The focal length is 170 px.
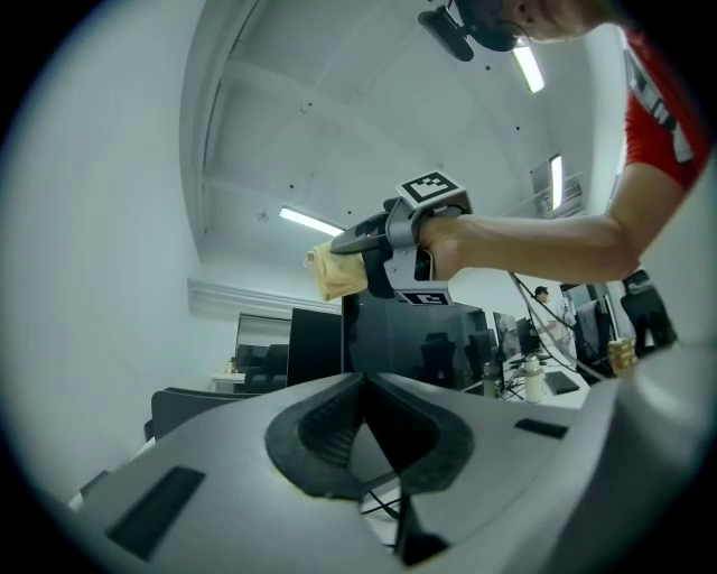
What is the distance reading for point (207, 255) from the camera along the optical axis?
2488 mm

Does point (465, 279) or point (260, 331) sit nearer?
point (260, 331)

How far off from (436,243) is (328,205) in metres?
2.99

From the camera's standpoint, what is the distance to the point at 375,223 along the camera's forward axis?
20.5 centimetres

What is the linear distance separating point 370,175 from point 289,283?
2.51 m

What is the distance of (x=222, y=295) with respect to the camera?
2.48m

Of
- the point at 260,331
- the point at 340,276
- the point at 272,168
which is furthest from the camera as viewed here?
the point at 260,331

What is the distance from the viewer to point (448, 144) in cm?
179.5

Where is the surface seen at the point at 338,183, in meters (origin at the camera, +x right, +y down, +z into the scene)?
(-0.330, -1.611, 2.398)

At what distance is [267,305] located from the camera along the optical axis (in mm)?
3022

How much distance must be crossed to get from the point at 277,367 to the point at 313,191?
2.58 m

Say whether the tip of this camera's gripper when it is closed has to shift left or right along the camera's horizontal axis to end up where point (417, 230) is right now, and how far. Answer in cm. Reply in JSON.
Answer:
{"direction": "right", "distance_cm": 5.2}

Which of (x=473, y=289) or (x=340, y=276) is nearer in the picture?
(x=340, y=276)

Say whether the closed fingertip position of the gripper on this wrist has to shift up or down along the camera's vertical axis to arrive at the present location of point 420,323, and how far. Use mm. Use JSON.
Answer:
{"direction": "down", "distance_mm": 32}

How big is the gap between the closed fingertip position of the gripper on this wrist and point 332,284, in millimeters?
143

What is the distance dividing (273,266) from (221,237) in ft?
4.06

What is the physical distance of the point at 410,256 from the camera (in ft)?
0.55

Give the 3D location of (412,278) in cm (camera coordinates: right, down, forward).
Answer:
(5.1, -0.7, 15.9)

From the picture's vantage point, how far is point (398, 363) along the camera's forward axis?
30.0 centimetres

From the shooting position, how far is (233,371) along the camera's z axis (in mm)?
2105

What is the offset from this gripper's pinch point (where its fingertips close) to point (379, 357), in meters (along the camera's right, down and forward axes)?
(0.026, 0.071, 0.172)

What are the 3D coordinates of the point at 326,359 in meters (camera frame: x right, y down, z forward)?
(-0.097, 0.214, 0.465)

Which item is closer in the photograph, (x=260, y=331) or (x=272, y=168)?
(x=272, y=168)

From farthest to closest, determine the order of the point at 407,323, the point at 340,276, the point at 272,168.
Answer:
the point at 272,168
the point at 407,323
the point at 340,276

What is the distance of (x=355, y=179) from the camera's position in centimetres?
236.4

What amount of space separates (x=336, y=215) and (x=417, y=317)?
2997 mm

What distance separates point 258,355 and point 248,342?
0.47 m
